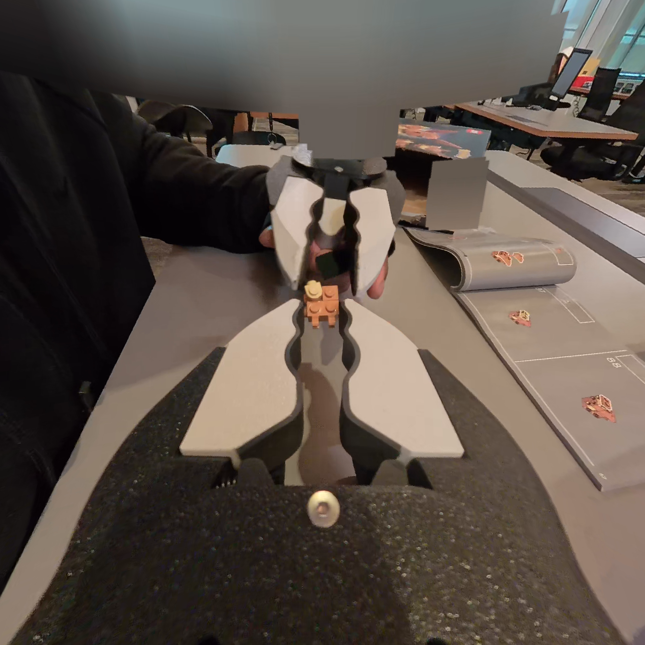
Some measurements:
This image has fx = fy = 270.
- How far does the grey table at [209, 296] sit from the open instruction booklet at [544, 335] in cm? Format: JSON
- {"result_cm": 33}
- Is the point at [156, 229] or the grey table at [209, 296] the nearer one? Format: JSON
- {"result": "grey table at [209, 296]"}
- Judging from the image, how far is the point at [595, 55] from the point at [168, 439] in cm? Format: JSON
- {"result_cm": 756}
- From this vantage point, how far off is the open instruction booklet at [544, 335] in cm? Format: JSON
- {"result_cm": 26}
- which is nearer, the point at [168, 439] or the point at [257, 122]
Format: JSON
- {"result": "point at [168, 439]"}
